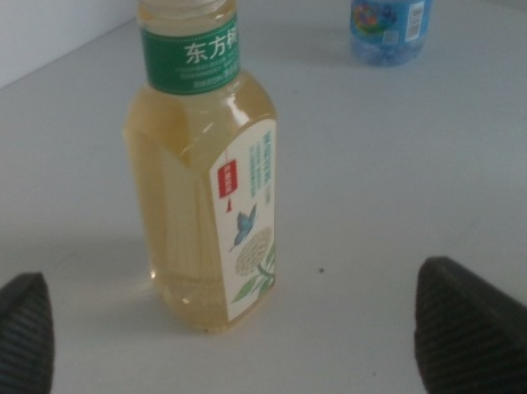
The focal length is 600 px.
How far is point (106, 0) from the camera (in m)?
0.591
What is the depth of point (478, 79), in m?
0.497
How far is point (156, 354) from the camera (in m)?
0.322
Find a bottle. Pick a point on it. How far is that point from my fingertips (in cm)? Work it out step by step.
Where the fingertips would meet: pixel (238, 311), depth ≈ 11.9 cm
Bottle: pixel (201, 117), depth ≈ 23.9 cm
Ahead = object depth - fingertip depth = 23.9 - 11.9 = 12.0 cm
Right of the fingertips ≈ -1.1 cm
Down from the fingertips ≈ -4.6 cm
Distance = √(ahead² + right² + down²) = √(12.0² + (-1.1)² + (-4.6)²) = 12.9 cm
